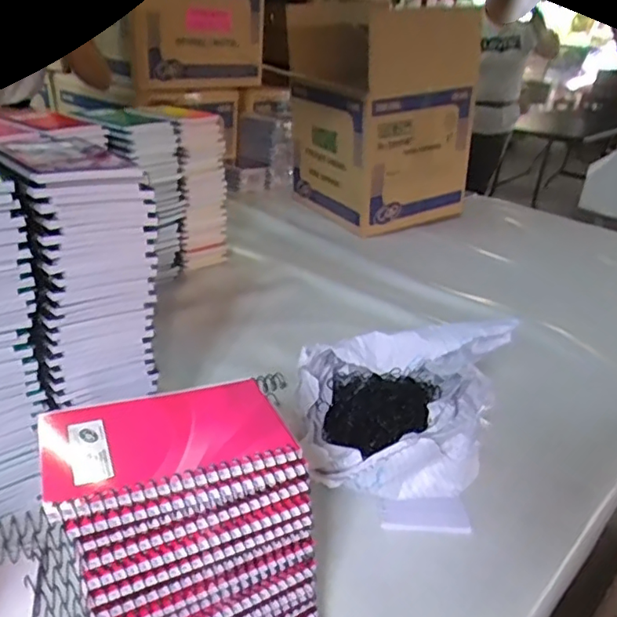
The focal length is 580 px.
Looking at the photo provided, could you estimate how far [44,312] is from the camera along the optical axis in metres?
0.448

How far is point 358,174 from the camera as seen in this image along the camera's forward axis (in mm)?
1163

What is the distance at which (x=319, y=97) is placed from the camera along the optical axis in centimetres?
119.3

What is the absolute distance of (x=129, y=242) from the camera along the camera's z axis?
1.550ft

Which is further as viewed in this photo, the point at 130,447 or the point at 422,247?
the point at 422,247

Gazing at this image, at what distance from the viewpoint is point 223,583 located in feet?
1.100

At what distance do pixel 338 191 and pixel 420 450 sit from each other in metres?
0.849

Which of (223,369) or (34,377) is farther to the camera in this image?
(223,369)

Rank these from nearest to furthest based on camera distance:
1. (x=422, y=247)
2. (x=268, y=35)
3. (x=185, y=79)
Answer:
(x=422, y=247)
(x=185, y=79)
(x=268, y=35)

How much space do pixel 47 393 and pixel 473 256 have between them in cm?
105.0

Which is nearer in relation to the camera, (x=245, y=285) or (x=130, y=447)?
(x=130, y=447)

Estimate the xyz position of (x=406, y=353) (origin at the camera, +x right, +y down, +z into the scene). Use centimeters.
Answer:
(10.0, 4.6, 59.3)

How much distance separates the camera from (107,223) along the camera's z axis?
455 mm

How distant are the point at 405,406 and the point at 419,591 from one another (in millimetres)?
160

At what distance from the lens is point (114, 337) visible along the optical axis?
1.645ft

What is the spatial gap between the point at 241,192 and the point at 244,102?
412 millimetres

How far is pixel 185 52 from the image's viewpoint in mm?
1444

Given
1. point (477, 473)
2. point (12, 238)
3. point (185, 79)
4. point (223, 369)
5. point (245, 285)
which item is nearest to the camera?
point (12, 238)

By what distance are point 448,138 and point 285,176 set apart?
44.0 cm

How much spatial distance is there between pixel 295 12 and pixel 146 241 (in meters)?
0.951

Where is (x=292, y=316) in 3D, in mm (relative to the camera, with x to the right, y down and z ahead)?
(-25, 12, 870)

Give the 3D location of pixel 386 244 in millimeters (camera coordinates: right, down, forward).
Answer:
(172, -139, 1270)

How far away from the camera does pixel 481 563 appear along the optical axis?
489 millimetres
